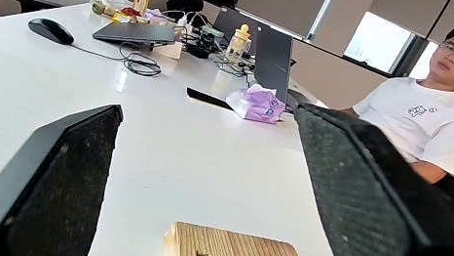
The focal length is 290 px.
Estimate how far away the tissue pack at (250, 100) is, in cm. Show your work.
True size: about 14.1 cm
Opposite edges: (230, 95), (284, 111)
Apparent size = sqrt((284 - 230)^2 + (111 - 95)^2) = 56 px
Distance from the camera = focal length * true size / apparent size = 290 * 14.1 / 56 = 73.0 cm
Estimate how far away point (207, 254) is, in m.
0.257
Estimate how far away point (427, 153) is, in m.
1.120
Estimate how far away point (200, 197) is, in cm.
36.6
